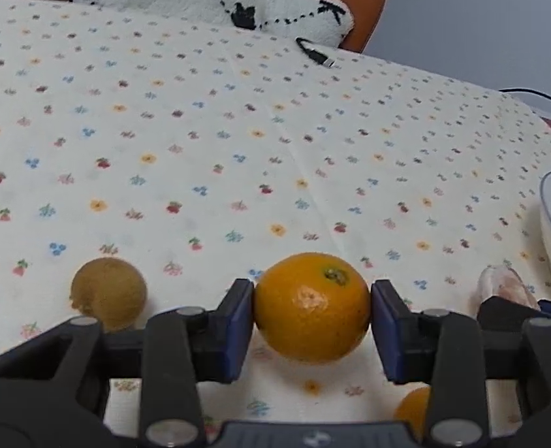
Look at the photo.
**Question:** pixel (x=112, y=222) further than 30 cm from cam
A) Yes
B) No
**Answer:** B) No

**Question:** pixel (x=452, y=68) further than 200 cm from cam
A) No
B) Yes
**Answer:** A) No

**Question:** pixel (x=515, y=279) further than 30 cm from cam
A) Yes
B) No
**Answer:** B) No

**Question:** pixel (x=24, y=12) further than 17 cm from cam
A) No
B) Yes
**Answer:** B) Yes

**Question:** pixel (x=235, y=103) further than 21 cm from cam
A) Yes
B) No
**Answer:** A) Yes

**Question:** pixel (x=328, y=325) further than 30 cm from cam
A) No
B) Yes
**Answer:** A) No

